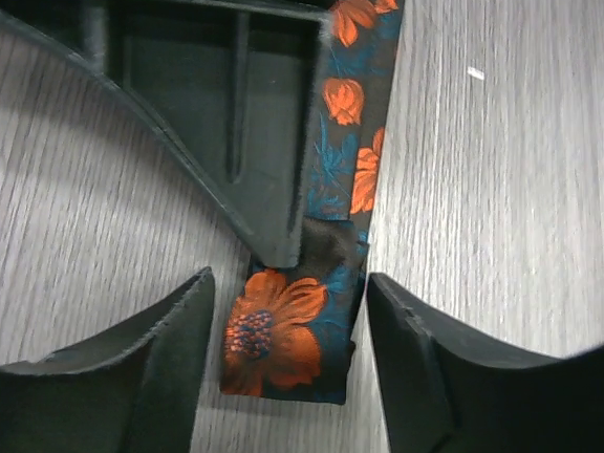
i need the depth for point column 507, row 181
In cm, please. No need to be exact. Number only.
19
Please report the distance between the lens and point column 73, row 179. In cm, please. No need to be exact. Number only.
15
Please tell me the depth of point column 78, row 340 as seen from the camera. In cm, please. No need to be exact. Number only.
14
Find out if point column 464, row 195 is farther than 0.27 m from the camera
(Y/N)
N
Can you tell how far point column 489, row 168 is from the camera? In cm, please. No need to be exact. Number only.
19
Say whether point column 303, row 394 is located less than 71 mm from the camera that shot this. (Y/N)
N
